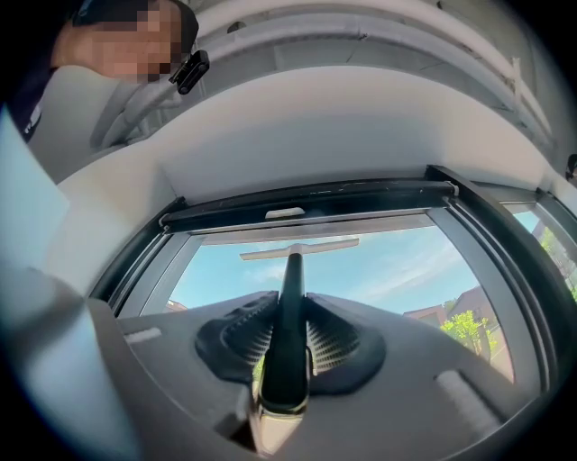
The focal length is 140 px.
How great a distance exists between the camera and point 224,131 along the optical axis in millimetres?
278

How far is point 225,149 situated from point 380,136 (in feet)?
1.28

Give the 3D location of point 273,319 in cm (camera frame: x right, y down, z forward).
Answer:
(-1.2, 6.8, 9.4)

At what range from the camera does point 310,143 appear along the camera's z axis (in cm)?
28.9

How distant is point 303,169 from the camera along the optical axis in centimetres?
33.0

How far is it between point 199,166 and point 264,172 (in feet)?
0.66

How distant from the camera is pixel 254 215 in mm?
263

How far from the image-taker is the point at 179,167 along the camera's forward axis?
1.101ft

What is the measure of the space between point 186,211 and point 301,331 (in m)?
0.41

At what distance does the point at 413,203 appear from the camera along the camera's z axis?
20.5 cm

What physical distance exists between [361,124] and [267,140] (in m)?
0.22

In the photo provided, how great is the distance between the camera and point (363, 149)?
0.923 ft

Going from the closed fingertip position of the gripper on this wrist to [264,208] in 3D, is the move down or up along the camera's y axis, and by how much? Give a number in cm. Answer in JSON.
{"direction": "up", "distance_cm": 9.5}

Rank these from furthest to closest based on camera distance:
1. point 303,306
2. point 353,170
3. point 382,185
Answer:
1. point 353,170
2. point 382,185
3. point 303,306

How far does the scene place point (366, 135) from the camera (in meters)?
0.26

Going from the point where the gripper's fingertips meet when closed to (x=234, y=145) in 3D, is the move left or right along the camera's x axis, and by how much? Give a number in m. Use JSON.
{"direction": "left", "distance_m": 0.133}

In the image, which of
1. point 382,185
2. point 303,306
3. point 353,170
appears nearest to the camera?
point 303,306

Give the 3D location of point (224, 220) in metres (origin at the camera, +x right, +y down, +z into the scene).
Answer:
(-0.141, -0.023, 0.280)

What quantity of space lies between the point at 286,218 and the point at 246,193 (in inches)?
7.87

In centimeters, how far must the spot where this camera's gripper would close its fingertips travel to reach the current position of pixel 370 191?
22.1

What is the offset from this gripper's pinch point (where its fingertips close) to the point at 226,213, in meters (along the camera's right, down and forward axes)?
(-0.129, -0.089, 0.170)

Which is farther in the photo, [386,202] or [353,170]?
[353,170]

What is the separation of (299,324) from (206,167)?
0.43 m

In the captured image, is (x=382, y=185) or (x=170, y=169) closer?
(x=382, y=185)

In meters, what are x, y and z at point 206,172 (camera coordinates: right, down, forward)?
(-0.247, -0.171, 0.347)

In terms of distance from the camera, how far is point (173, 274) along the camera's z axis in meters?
0.33
